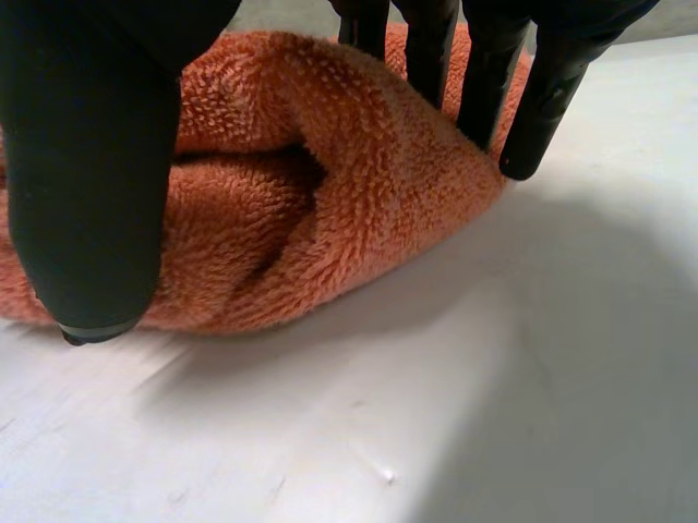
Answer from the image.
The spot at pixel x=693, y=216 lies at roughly 5.4 inches from the camera.
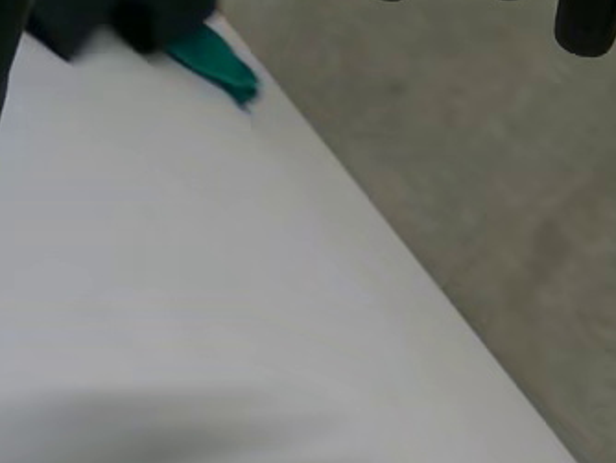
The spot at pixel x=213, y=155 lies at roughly 20.4 inches from the camera.
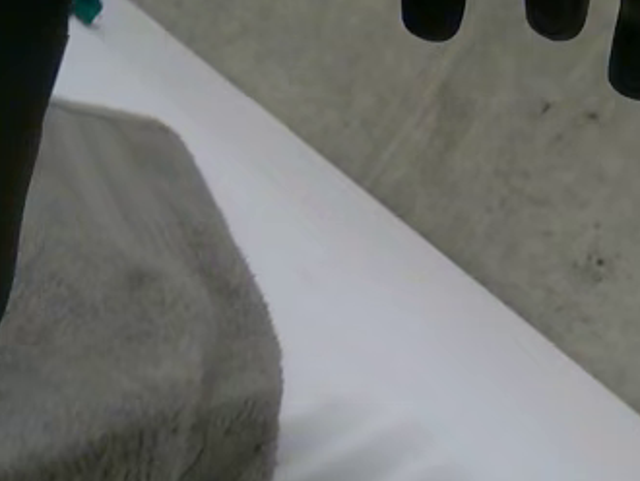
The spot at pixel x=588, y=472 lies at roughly 16.5 inches from the camera.
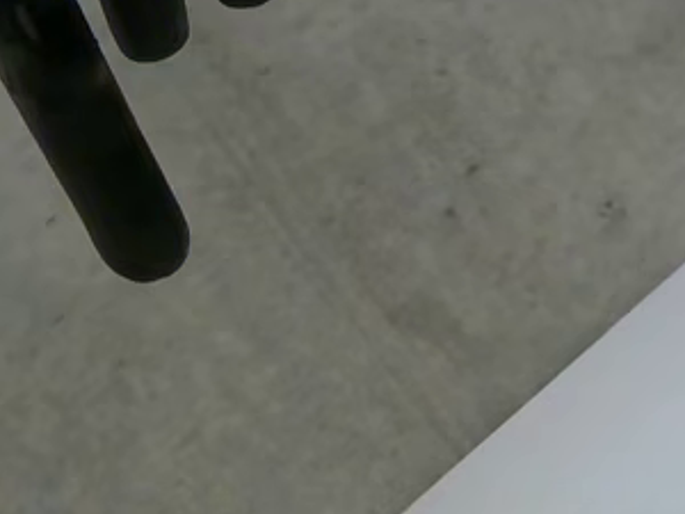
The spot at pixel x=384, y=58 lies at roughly 27.1 inches from the camera.
